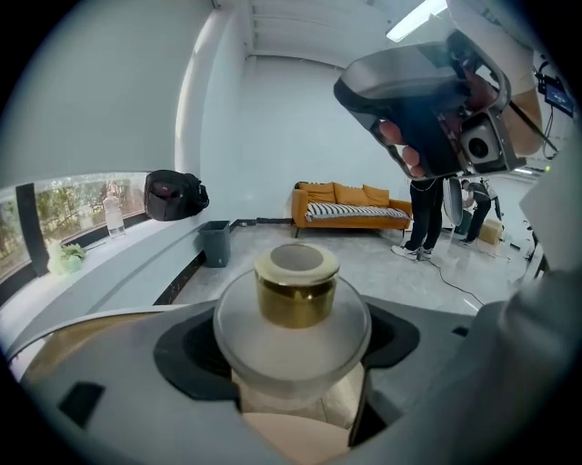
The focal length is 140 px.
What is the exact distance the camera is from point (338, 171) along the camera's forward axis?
2.087m

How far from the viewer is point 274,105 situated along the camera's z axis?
1617mm

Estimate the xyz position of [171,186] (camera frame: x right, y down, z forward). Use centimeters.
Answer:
(-64.0, -23.4, 55.9)

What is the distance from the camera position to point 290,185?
2048 mm

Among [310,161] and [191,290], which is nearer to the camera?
[191,290]

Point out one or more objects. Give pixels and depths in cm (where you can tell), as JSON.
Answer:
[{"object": "grey bin", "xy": [215, 243], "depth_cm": 87.1}, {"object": "gold lid", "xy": [296, 288]}, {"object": "orange sofa", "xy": [351, 205]}]

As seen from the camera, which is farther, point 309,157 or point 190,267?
point 309,157

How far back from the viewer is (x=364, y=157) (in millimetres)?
2066

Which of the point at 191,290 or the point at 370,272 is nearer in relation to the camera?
the point at 191,290

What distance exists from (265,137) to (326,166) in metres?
1.048

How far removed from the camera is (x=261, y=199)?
203.4cm

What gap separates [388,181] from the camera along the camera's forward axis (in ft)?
7.352

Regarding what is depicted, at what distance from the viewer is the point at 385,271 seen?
3.337 feet

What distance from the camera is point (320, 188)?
1.967 m

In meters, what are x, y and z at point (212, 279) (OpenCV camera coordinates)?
(-0.546, 0.326, 0.815)

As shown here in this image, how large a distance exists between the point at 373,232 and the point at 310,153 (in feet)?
5.263

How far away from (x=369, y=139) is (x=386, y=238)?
1.750 m

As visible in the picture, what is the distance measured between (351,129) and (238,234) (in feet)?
7.978
